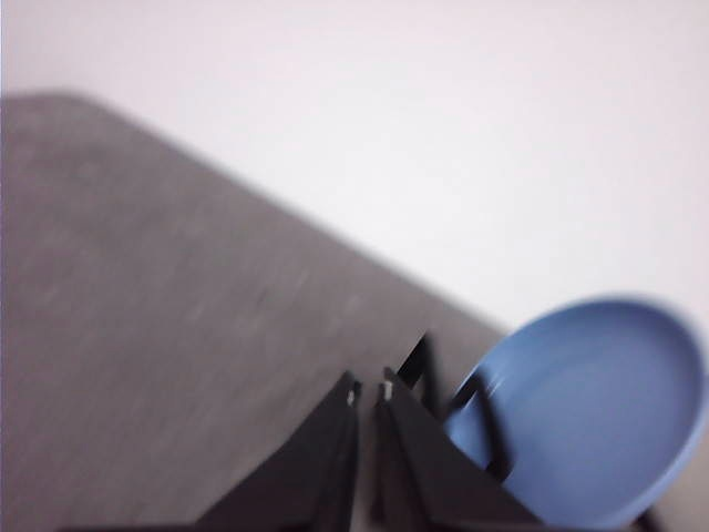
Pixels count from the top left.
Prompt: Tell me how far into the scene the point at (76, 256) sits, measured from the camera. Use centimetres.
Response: 37.9

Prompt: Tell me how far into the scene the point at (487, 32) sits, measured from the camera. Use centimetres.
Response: 63.2

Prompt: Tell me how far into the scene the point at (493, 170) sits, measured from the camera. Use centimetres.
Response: 70.5

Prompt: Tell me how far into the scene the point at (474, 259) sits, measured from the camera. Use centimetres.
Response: 75.7

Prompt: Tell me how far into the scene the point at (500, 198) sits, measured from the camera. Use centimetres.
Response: 71.9

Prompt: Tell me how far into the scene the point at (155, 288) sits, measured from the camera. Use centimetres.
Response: 39.6

